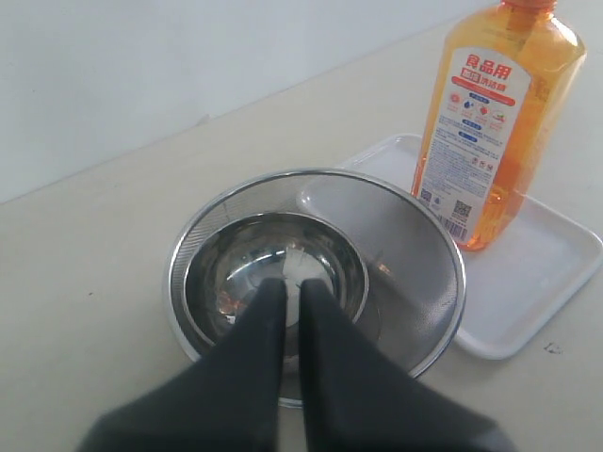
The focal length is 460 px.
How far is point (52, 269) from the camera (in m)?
0.445
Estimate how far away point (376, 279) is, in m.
0.416
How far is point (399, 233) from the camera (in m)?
0.401
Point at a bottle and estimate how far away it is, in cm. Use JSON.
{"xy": [490, 122], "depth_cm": 35.1}
